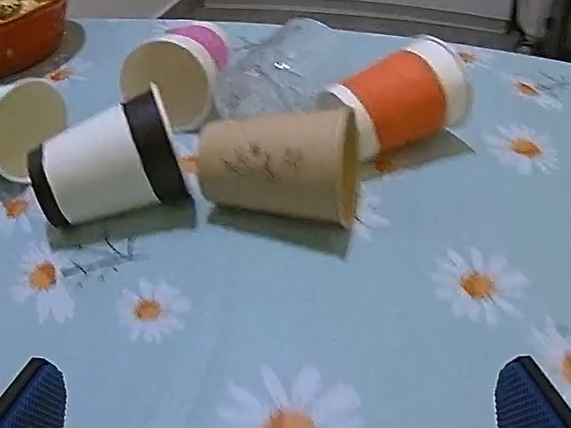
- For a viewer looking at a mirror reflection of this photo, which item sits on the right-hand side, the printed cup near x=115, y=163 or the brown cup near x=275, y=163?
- the printed cup
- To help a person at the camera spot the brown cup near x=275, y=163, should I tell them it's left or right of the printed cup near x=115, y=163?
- right
